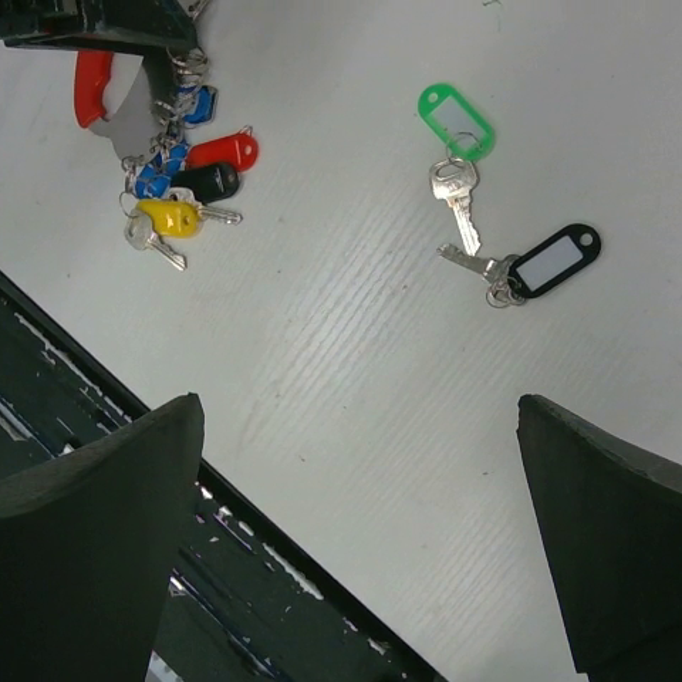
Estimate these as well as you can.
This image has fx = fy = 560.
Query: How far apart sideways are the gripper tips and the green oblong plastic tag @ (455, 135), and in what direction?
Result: Right 0.049 metres
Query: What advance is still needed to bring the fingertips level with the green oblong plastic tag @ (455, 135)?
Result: About 0.185 metres
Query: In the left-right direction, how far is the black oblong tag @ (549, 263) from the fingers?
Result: Right 0.092 metres
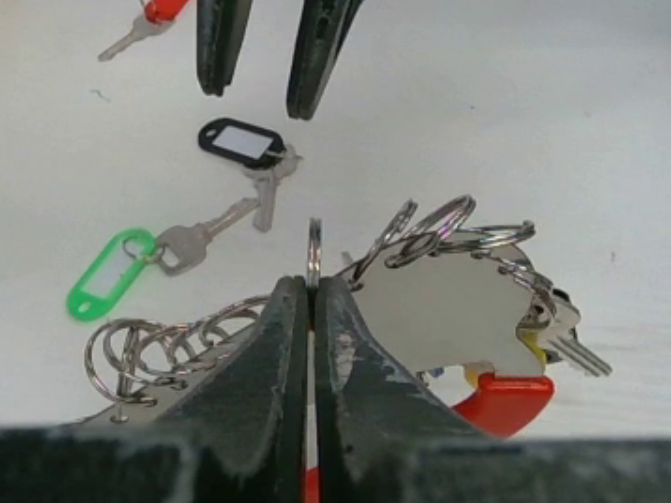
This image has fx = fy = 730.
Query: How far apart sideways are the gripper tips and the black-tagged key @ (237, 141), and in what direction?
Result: Left 0.038 metres
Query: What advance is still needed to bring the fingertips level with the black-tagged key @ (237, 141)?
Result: About 0.166 metres
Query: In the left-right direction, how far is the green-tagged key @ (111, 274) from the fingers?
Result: Left 0.087 metres
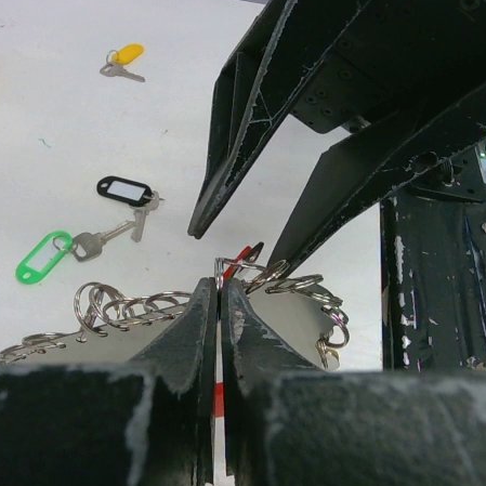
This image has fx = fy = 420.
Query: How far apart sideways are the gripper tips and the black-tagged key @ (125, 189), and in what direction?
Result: Left 0.080 metres
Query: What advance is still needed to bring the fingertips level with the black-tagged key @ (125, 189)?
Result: About 0.171 metres
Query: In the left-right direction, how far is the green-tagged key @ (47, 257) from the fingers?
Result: Left 0.128 metres
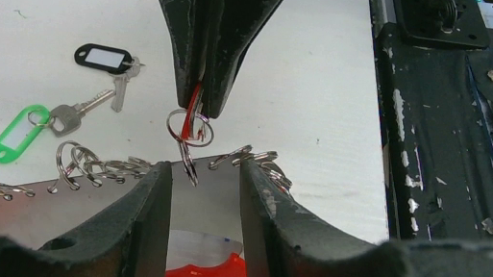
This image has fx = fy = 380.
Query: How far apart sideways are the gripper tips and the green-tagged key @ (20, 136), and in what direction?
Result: Left 0.127 metres
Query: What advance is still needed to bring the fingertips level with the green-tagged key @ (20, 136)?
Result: About 0.075 metres
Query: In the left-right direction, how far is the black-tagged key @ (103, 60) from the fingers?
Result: Left 0.081 metres
